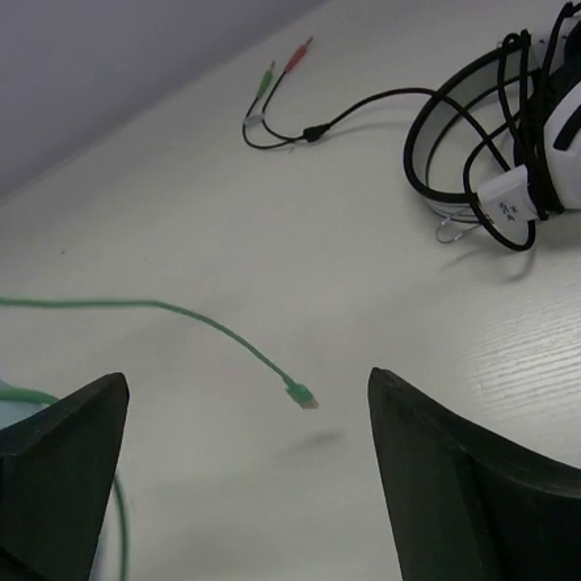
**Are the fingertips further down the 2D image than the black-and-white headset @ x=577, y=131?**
Yes.

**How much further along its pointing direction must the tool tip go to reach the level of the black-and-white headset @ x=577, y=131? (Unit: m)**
Roughly 0.197 m ahead of the tips.

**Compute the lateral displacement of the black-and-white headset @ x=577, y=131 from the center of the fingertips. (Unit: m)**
Probably 0.191 m right.

